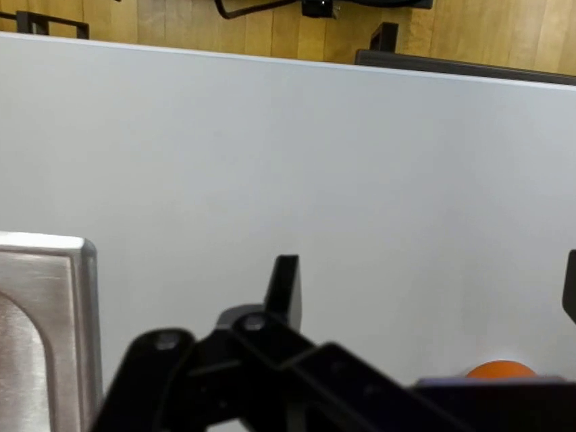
> How far away does the point at column 432, row 256 sit from the point where this was shot, in centimetres? Return JSON.
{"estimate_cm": 29.2}
> depth of the point at column 456, row 45
Answer in centimetres. Return JSON.
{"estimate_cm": 113.7}
> Could you estimate how far the point at column 519, row 359 is from the camera, in centimetres? Return JSON.
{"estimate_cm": 30.5}
> The point at column 285, row 68 is how far from the camera, in centimetres? Return JSON.
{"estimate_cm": 27.1}
> What is the true 3D distance from the point at column 519, row 359 to the point at column 285, row 68, in centimetres? Return JSON.
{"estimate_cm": 23.2}
> Along the viewing direction, how far away is the point at column 532, row 4, in centimetres? Return JSON.
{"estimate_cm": 109.6}
> Compare the depth of the point at column 146, row 9 and the point at column 25, row 377; which is closer to the camera? Return JSON.
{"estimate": "point at column 25, row 377"}
